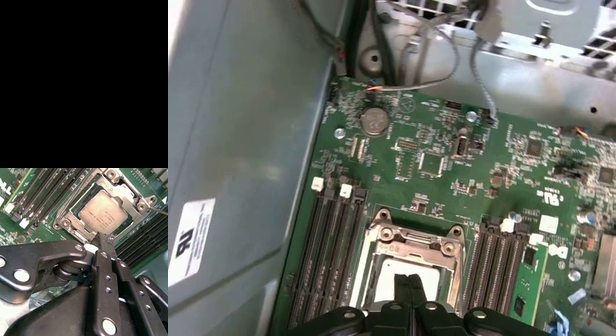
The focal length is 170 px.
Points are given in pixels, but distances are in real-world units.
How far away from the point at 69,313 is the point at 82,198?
0.139m

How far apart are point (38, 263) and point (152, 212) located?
15.1 cm

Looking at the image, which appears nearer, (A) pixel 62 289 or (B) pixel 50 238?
(B) pixel 50 238

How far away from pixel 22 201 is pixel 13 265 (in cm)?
12.8

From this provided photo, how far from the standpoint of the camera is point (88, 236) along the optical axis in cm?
19.8

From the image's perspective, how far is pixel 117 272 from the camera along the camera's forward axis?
11.3 cm

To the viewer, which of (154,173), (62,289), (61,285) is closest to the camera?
(61,285)

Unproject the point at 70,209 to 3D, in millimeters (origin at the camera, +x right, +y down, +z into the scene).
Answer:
(-14, -45, 184)

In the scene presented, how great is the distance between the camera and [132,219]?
0.180 metres

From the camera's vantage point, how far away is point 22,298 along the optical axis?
0.069 meters

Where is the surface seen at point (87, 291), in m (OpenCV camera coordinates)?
(0.002, 0.020, 0.084)

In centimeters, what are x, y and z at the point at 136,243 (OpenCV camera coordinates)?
(6.4, -1.0, 20.5)

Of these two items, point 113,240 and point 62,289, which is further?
point 62,289

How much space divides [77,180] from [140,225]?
0.086 m

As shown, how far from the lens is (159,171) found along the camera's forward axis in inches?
6.24

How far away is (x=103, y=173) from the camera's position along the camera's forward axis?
166 millimetres

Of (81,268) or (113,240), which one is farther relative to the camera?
(113,240)

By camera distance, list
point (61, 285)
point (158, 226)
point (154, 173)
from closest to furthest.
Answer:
point (61, 285), point (154, 173), point (158, 226)

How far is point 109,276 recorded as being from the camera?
94 mm

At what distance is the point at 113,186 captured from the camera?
0.164m

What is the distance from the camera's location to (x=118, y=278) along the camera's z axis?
108mm

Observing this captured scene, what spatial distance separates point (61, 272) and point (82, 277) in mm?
14

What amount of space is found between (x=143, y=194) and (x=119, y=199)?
0.090ft
